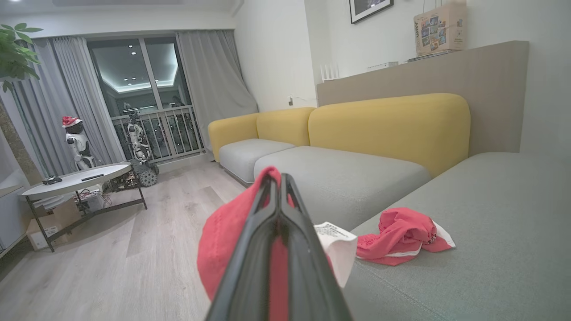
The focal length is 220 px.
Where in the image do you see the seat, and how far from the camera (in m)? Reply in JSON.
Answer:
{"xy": [482, 201], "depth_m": 0.659}

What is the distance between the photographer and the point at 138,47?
337.8cm

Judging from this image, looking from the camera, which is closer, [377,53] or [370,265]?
[370,265]

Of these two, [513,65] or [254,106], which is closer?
[513,65]

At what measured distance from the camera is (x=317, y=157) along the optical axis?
1.486 metres

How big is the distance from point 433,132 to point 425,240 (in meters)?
0.808

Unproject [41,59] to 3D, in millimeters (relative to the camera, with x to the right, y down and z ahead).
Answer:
(-3039, -1180, 2556)

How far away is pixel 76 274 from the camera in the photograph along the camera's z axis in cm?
123.2

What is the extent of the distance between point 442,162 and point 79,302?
1967 millimetres

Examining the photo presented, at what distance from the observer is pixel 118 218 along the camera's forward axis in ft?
6.394

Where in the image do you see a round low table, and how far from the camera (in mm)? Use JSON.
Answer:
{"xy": [76, 180], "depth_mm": 1614}

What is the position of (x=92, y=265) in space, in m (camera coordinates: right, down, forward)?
(-1.196, 0.704, 1.302)

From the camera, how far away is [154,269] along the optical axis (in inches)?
46.95

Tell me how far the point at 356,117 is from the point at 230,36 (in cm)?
318.9

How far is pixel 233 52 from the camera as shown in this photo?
3.793 m

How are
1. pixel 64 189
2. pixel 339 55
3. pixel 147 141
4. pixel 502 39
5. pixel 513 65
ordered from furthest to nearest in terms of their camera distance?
pixel 147 141 > pixel 339 55 > pixel 64 189 > pixel 502 39 > pixel 513 65

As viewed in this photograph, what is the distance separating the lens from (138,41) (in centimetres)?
336.5

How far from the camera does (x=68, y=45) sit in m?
2.743

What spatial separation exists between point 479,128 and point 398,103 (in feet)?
1.393
